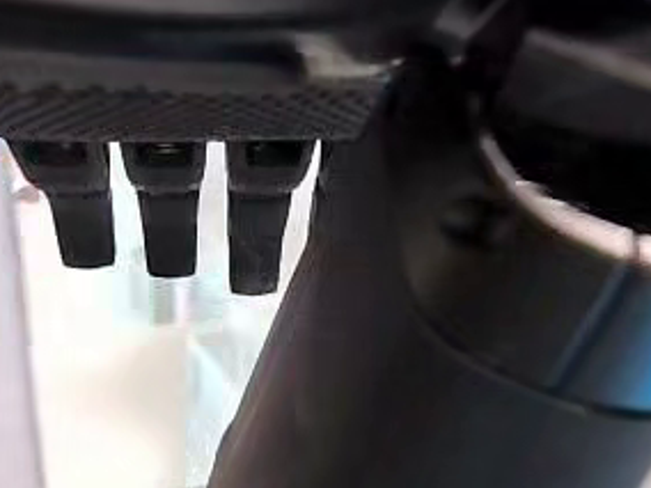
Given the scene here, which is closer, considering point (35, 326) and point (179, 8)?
point (179, 8)

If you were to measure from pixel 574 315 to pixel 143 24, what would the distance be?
0.04 m

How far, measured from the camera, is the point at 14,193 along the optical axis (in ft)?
1.63

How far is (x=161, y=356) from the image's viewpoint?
59.8cm

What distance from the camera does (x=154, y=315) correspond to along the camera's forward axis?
0.58 m

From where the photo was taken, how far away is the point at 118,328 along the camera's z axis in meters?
0.57

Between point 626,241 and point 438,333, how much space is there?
15 millimetres

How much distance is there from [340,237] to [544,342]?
20mm

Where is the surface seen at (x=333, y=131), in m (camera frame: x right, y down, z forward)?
(0.001, -0.013, 0.085)

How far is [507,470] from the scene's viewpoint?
6.0 cm

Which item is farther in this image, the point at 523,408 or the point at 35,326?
the point at 35,326

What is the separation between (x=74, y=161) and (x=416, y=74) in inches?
3.53

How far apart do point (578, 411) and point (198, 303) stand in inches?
22.17

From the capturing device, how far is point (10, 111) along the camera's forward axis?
0.07 metres

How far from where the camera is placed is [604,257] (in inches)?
2.11

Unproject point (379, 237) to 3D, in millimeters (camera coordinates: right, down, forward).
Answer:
(4, 0, 61)

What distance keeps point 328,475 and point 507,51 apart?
0.131 ft

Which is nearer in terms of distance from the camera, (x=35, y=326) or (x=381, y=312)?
(x=381, y=312)

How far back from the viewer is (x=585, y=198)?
0.06 metres

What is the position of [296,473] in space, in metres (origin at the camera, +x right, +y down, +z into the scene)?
(-0.003, 0.023, 0.069)

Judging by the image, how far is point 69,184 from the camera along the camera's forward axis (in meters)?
0.14
